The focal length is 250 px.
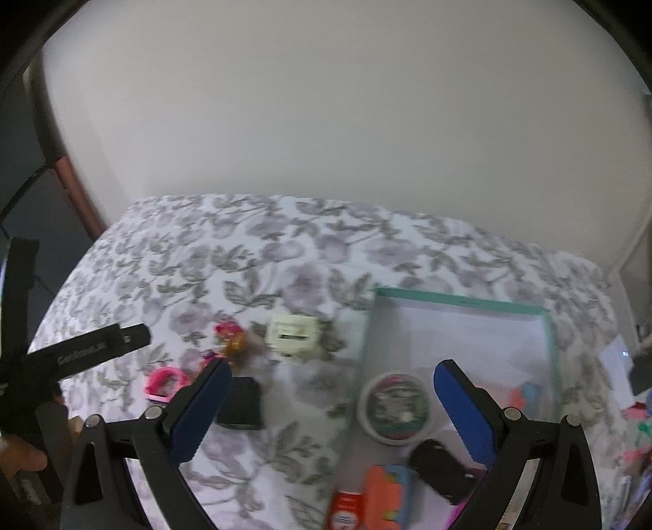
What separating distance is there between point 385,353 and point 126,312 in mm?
415

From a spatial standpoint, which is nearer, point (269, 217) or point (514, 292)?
point (514, 292)

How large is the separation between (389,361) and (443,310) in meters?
0.090

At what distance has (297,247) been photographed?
37.1 cm

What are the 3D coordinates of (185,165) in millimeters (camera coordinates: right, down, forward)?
(-373, -312, 510)

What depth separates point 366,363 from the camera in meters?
0.250

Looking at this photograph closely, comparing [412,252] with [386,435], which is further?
[412,252]

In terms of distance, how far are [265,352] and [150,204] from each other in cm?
63.4

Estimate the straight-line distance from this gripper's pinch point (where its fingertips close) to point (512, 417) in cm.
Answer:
9.2

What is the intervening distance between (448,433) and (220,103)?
63.5 centimetres

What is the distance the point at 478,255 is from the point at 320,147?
1.042 feet

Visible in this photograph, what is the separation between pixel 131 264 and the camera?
40.4 cm

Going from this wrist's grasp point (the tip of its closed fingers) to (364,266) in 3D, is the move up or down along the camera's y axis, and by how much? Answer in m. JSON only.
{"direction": "up", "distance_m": 0.064}

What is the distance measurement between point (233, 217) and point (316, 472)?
43.5 centimetres

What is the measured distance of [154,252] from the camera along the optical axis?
1.366 ft

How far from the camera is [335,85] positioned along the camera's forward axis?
30.0cm

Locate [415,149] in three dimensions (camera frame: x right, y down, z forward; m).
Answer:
(0.134, -0.218, 0.339)

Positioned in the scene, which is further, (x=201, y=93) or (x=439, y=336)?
(x=201, y=93)

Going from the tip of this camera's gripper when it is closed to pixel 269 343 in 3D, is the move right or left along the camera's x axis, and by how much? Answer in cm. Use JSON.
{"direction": "left", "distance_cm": 6.5}

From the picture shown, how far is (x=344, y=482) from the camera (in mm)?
177

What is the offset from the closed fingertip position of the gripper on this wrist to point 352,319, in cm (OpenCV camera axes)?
(2.5, 0.0, 15.9)

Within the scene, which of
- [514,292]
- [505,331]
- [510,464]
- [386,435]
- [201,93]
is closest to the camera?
[510,464]

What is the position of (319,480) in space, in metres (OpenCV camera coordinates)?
(-0.010, 0.179, 0.182)

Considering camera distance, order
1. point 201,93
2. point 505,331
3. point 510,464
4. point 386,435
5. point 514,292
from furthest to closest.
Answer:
1. point 201,93
2. point 514,292
3. point 505,331
4. point 386,435
5. point 510,464

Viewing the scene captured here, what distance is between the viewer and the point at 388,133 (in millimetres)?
335

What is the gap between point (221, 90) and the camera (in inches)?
13.53

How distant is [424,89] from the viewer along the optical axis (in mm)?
260
